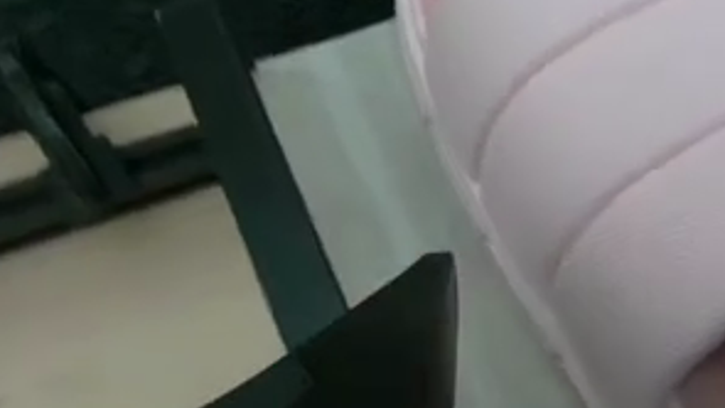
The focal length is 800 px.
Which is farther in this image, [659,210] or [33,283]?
[33,283]

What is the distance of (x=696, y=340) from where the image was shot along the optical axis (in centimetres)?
10.3

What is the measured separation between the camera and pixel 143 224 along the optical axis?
0.334 m

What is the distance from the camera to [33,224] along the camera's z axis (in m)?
0.321

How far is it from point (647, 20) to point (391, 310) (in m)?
0.063

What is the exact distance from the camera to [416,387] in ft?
0.270

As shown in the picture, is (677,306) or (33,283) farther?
(33,283)

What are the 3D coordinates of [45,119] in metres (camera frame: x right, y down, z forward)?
(-0.110, -0.031, 0.306)

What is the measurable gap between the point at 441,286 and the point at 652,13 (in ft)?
0.185

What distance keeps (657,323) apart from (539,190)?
0.026 meters

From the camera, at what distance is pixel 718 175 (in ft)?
0.344

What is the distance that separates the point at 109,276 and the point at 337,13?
339 millimetres

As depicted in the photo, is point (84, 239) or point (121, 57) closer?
point (84, 239)

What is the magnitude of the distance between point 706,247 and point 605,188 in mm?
17

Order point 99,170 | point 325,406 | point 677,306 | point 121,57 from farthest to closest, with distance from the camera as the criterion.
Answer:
point 121,57 > point 99,170 > point 677,306 > point 325,406

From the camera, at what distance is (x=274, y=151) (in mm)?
140

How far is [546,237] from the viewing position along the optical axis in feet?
0.385

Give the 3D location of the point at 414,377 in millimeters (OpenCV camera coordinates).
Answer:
(6, 17, 81)

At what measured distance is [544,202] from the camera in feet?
0.383

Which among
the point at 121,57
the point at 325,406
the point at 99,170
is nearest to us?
the point at 325,406

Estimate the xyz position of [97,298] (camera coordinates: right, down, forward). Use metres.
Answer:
(-0.097, 0.035, 0.327)

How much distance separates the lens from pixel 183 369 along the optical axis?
0.315m
